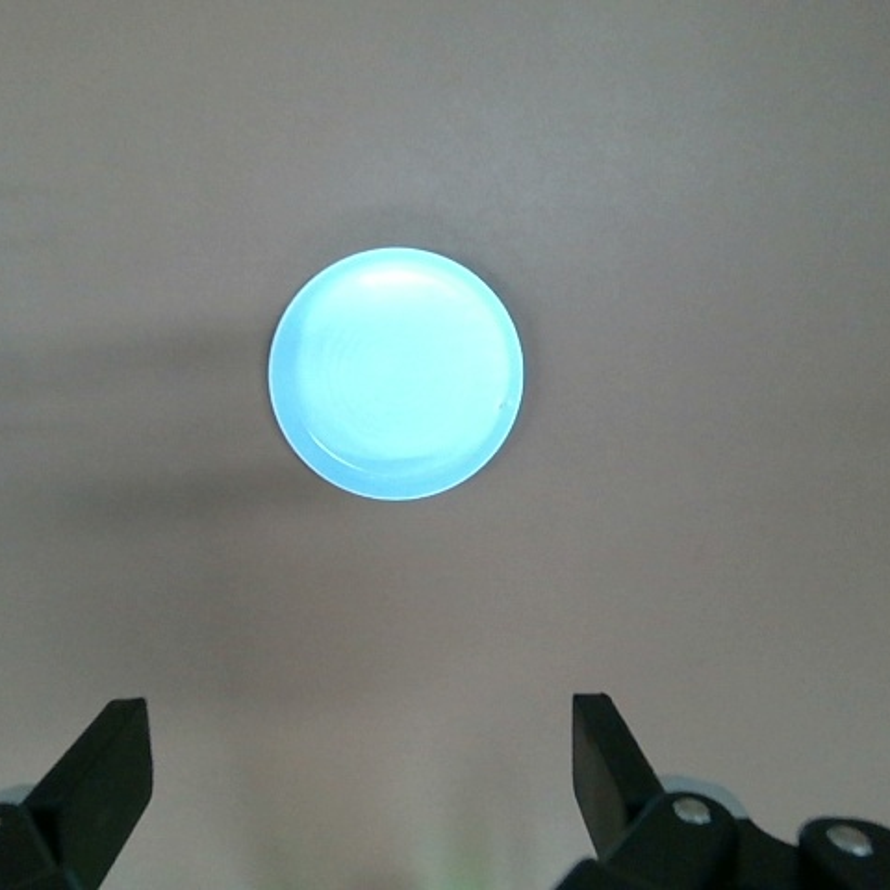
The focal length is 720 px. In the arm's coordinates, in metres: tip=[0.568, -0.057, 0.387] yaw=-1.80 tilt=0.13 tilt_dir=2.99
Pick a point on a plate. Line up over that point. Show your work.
Plate: pixel (395, 371)
Going straight down, the gripper lands at: (384, 404)
Gap right in the picture ~ 0.009 m
Gap up in the picture ~ 0.025 m
Picture right, in the arm's axes = (cos(yaw), sin(yaw)) = (cos(-1.80), sin(-1.80)) = (-0.227, -0.974)
Picture up, in the arm's axes = (-sin(yaw), cos(yaw)) = (0.974, -0.227)
Move = gap right * picture right + gap up * picture up = 0.009 * (-0.227, -0.974) + 0.025 * (0.974, -0.227) = (0.022, -0.014) m
Target = tip + move = (0.568, -0.057) + (0.022, -0.014) = (0.590, -0.071) m
Distance to move = sqrt(0.022**2 + (-0.014)**2) = 0.026 m
Lined up already (within 0.02 m)? 0.026 >= 0.02, so no
